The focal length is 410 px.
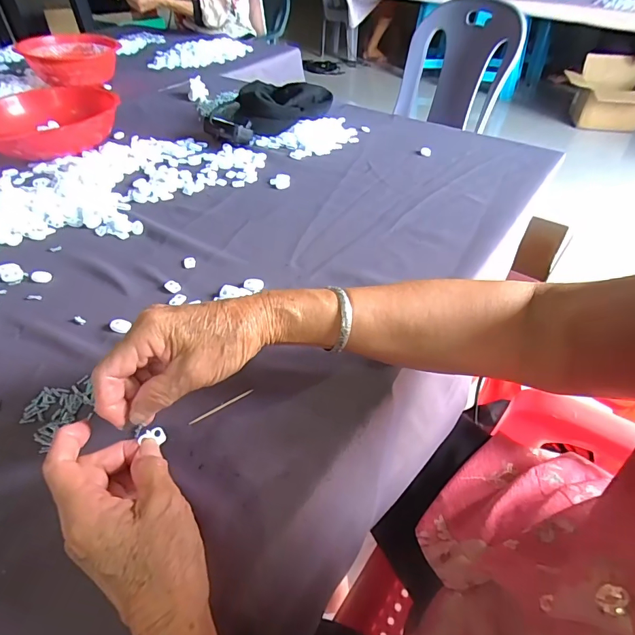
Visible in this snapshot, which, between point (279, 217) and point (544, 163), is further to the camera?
point (544, 163)

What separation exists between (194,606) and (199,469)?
112 mm

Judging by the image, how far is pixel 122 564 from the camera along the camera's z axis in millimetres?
224

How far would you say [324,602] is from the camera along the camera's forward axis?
0.319 meters

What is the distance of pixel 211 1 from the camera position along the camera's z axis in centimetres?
139.0

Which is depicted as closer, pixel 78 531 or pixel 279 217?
pixel 78 531

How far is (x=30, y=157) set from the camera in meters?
0.690

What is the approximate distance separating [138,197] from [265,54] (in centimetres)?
101.2

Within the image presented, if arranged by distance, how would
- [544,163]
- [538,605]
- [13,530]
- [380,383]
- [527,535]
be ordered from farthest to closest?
1. [544,163]
2. [380,383]
3. [13,530]
4. [527,535]
5. [538,605]

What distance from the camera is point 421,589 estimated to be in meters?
0.440

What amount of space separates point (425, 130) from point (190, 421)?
74.4 centimetres

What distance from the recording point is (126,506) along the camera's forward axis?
246mm

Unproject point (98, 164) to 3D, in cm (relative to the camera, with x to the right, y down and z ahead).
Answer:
(-36.3, -25.3, 68.3)

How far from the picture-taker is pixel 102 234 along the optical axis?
56.1 centimetres

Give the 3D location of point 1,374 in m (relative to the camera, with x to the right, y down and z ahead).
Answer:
(-0.300, 0.054, 0.391)

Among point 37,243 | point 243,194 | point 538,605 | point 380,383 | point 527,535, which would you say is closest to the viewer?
point 538,605

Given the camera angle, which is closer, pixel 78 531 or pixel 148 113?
pixel 78 531

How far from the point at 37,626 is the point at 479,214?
630 mm

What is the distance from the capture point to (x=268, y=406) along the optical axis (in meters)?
0.369

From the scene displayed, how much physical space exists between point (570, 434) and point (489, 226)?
0.297 m

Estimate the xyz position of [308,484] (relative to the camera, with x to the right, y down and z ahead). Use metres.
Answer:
(-0.007, 0.128, 0.317)

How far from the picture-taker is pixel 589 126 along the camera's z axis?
7.595 feet

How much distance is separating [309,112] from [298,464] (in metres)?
0.693
